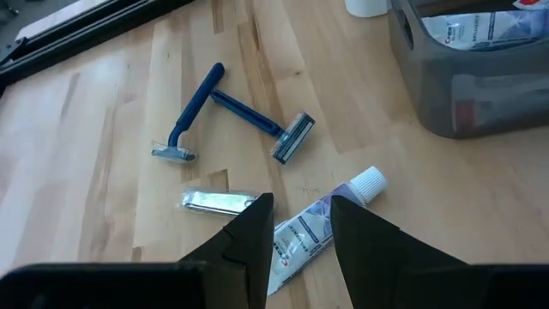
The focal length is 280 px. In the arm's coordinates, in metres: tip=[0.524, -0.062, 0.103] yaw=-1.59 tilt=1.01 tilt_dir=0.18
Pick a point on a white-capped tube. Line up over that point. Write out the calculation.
White-capped tube: at (313, 231)
Going straight down, the gripper lands at: (331, 259)
Offset right in the image ≈ -0.006 m
Offset up in the image ≈ 0.013 m
Image right, in the arm's axes = (cos(yaw), sin(yaw)) = (cos(-1.59), sin(-1.59)) = (-0.019, -1.000)
Image up, in the arm's axes = (-sin(yaw), cos(yaw)) = (1.000, -0.019)
Move = offset right · image right + offset up · image up = -0.006 · (-0.019, -1.000) + 0.013 · (1.000, -0.019) = (0.013, 0.006) m
Target = tip + move = (0.524, -0.062) + (0.013, 0.006) = (0.537, -0.056) m
Length of the move = √(0.013² + 0.006²) = 0.014 m
Lined up before the move (within 0.02 m)? 0.014 < 0.02, so yes
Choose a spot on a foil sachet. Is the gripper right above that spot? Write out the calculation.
Foil sachet: at (218, 202)
Going straight down, the gripper lands at: (331, 259)
Offset right in the image ≈ -0.075 m
Offset up in the image ≈ 0.044 m
Image right, in the arm's axes = (cos(yaw), sin(yaw)) = (cos(-1.59), sin(-1.59)) = (-0.019, -1.000)
Image up, in the arm's axes = (-sin(yaw), cos(yaw)) = (1.000, -0.019)
Move = offset right · image right + offset up · image up = -0.075 · (-0.019, -1.000) + 0.044 · (1.000, -0.019) = (0.045, 0.074) m
Target = tip + move = (0.524, -0.062) + (0.045, 0.074) = (0.569, 0.012) m
Length of the move = √(0.045² + 0.074²) = 0.087 m
Lined up (within 0.02 m)? 0.087 ≥ 0.02, so no
